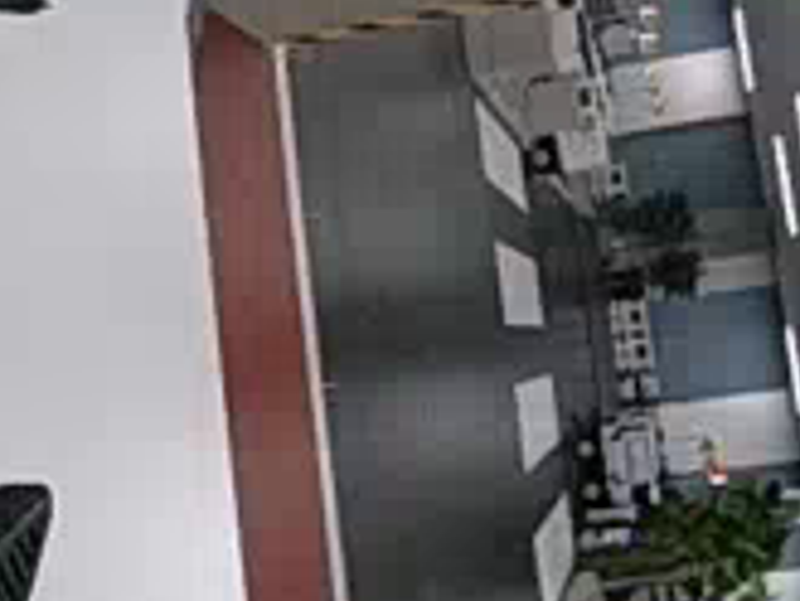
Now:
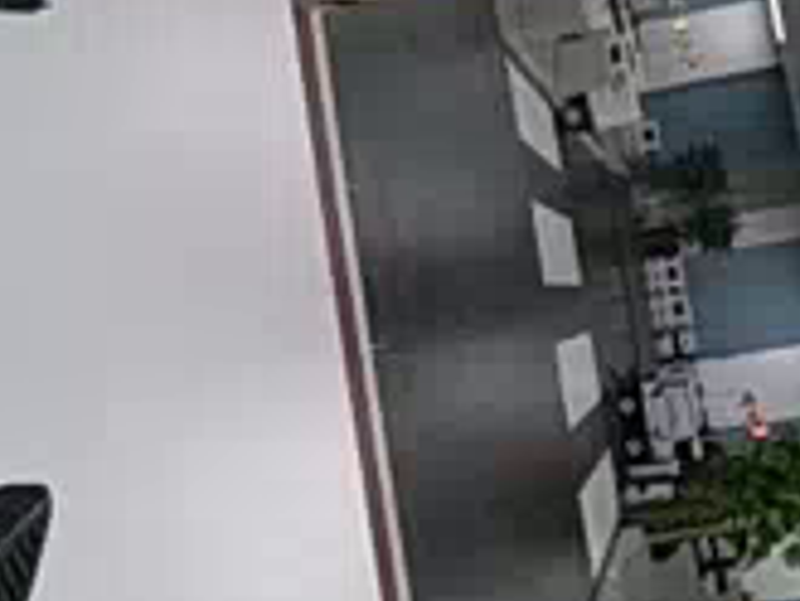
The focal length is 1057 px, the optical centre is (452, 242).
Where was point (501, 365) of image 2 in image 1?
[461, 405]
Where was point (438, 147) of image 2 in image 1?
[402, 185]
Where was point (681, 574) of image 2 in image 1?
out of view
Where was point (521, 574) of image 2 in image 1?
out of view
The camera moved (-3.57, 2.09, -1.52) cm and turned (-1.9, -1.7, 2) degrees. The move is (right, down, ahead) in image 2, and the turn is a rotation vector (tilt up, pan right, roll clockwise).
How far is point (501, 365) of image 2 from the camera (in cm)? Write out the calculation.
Match in image 1: (461, 405)
Lens distortion: small
Without the rotation = (461, 405) rotated by (1.9, 1.7, -2) degrees = (497, 368)
Disparity in x = 497 − 501 = -4 px, too small to triangulate
Depth ≈ 509.9 cm
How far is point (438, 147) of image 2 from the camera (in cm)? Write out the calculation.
Match in image 1: (402, 185)
Lens distortion: small
Without the rotation = (402, 185) rotated by (1.9, 1.7, -2) degrees = (431, 151)
Disparity in x = 431 − 438 = -7 px, too small to triangulate
Depth ≈ 461.4 cm
